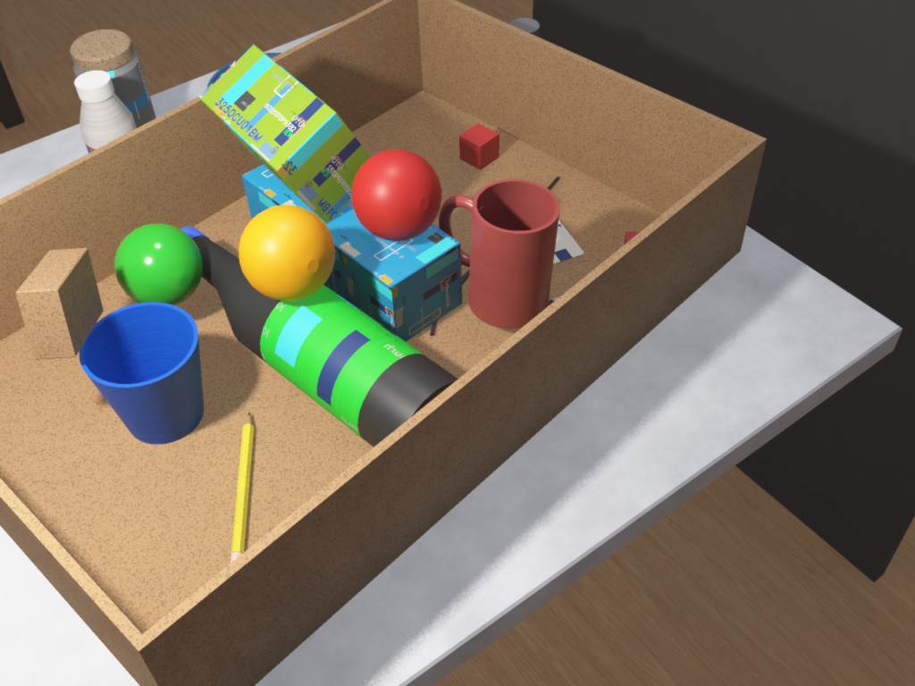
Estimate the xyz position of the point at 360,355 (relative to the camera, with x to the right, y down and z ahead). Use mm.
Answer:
(-69, 9, 719)

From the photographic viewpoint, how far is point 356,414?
0.713 meters

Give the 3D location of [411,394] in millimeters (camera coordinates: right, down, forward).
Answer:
(-32, 35, 693)

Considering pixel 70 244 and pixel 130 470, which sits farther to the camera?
pixel 70 244

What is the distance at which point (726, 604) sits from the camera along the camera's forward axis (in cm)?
135.2

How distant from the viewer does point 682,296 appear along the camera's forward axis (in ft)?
2.781

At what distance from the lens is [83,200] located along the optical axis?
83.6 cm

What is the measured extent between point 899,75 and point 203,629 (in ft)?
2.688

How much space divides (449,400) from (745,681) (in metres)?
0.837

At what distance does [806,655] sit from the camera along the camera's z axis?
1.299m

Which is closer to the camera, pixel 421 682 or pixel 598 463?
pixel 421 682

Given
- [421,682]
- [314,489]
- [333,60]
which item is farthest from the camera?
[333,60]

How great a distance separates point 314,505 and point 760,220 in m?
0.819

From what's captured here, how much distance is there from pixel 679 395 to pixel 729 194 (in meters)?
0.169

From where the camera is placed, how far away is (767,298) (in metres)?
0.857

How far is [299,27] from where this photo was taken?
95.59 inches

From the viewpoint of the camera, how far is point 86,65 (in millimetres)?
924
